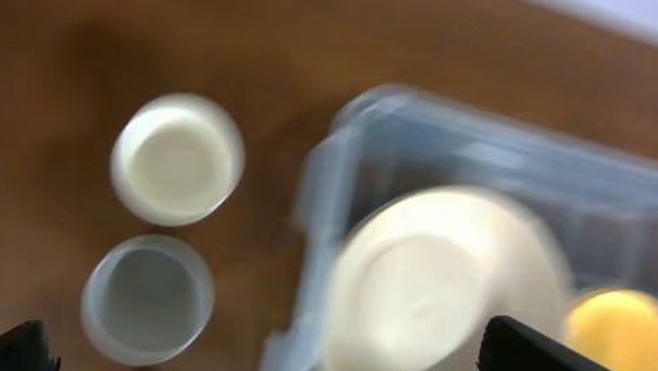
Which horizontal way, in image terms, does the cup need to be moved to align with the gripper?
right

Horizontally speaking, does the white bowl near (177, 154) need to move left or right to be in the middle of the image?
right

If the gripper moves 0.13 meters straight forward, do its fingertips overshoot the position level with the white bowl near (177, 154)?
no

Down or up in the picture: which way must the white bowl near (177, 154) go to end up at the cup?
down

